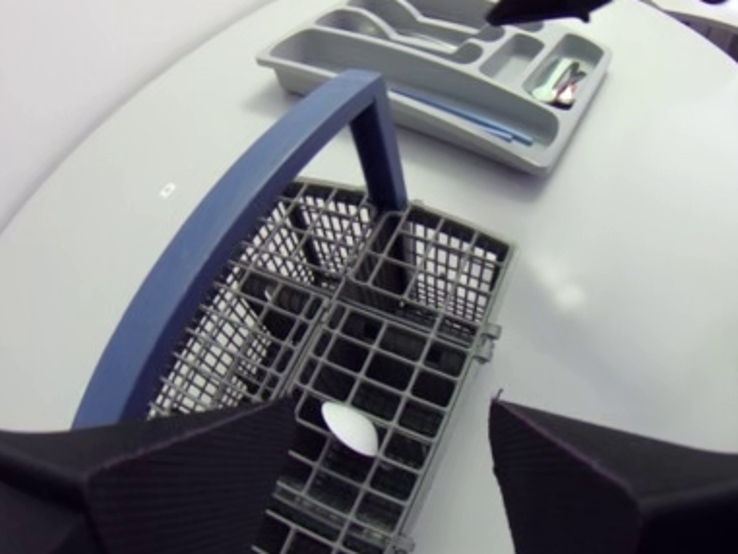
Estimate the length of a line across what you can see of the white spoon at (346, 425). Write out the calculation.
Physical size ≈ 2.4 cm
Opposite edges: (321, 413), (379, 442)
Size in the image = √((379 - 321)² + (442 - 413)²) = 65 px
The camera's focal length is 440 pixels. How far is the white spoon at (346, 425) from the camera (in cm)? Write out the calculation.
Depth = focal length · physical size / size in the image = 440 · 2.4 / 65 = 16.2 cm
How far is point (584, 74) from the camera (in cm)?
48.3
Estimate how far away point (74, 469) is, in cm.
3.7
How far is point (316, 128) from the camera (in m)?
0.127
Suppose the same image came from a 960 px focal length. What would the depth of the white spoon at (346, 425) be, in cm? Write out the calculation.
Depth = focal length · physical size / size in the image = 960 · 2.4 / 65 = 35.4 cm
